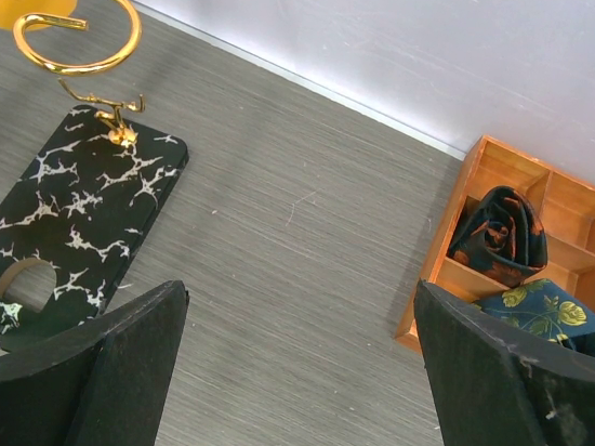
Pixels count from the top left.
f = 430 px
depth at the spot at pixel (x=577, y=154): 486 mm
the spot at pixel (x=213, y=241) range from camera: 454 mm
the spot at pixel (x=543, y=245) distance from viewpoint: 397 mm
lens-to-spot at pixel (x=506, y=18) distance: 404 mm
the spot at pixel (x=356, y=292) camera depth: 448 mm
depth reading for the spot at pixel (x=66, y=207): 432 mm
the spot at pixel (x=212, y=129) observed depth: 514 mm
